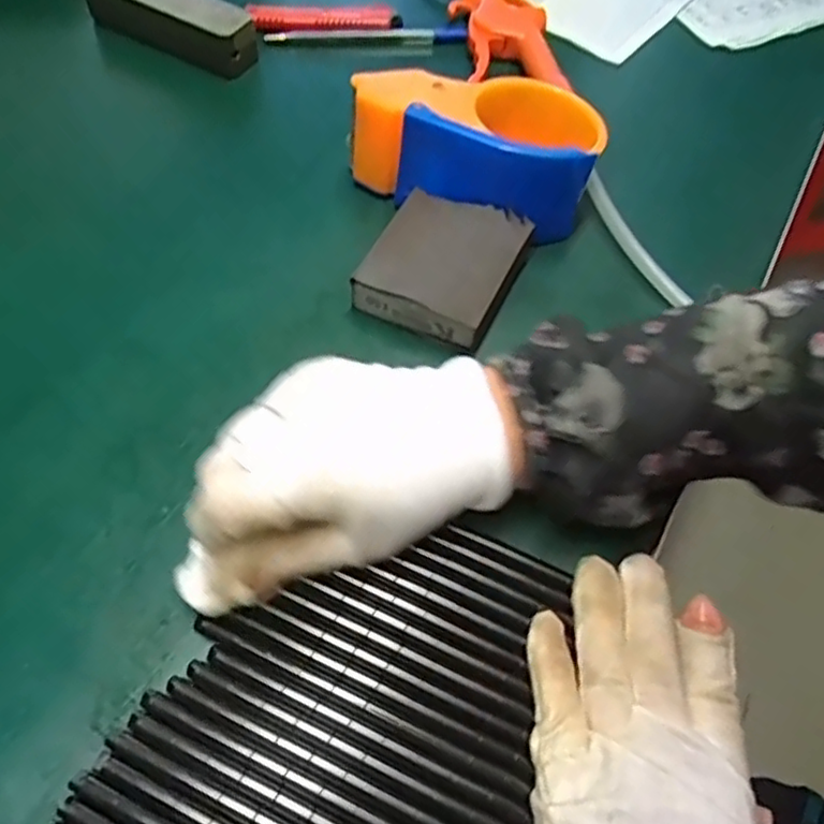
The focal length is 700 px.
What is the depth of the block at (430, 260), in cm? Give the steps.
Endpoints: (377, 238), (510, 288)
Physical size ~ 7.5 cm
Size in pixels = sqrt((510 - 377)**2 + (288 - 238)**2) = 142 px
Depth = focal length * physical size / size in pixels = 700 * 7.5 / 142 = 37.0 cm
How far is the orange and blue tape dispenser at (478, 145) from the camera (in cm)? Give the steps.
Endpoints: (351, 78), (605, 148)
Physical size ~ 15.0 cm
Size in pixels = sqrt((605 - 351)**2 + (148 - 78)**2) = 263 px
Depth = focal length * physical size / size in pixels = 700 * 15.0 / 263 = 39.9 cm
